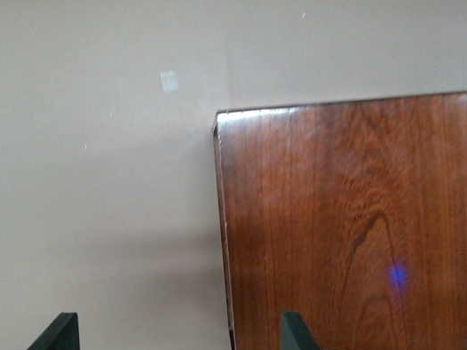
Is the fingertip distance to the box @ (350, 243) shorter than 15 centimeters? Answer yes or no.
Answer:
no
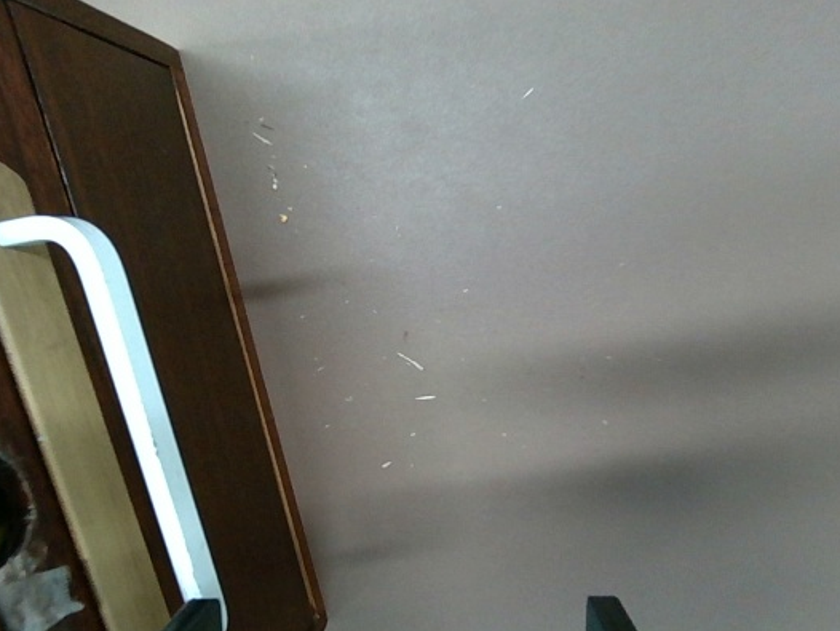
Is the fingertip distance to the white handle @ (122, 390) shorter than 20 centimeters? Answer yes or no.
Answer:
yes
